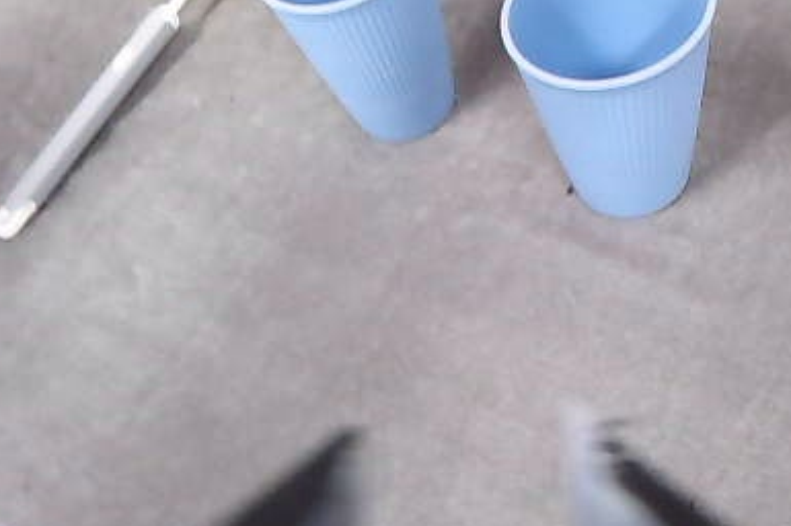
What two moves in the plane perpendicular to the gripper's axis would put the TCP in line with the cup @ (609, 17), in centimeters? right: 5.9 centimeters, up: 3.0 centimeters
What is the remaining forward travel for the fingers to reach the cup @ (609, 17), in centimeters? 30.1 centimeters
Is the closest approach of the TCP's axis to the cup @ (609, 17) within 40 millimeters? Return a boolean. false
